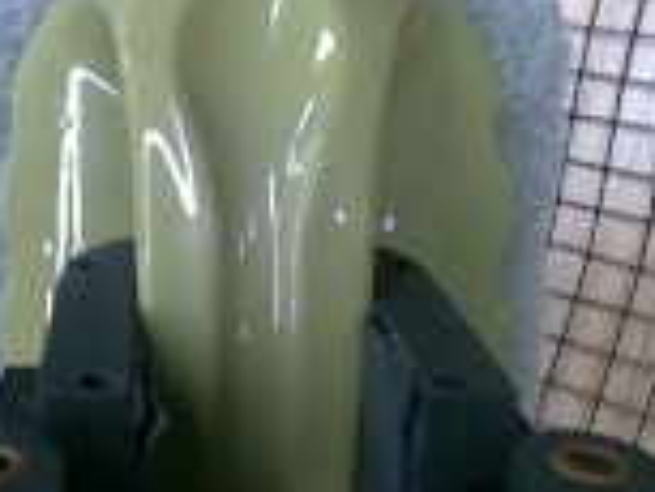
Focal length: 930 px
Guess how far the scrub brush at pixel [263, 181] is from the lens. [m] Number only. 0.086
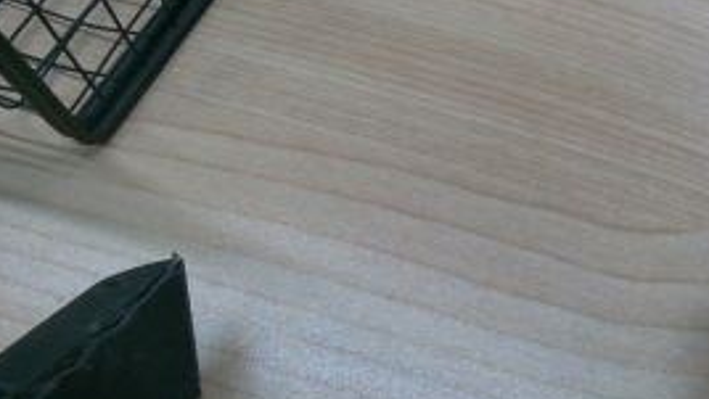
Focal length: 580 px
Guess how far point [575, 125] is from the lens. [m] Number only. 0.118
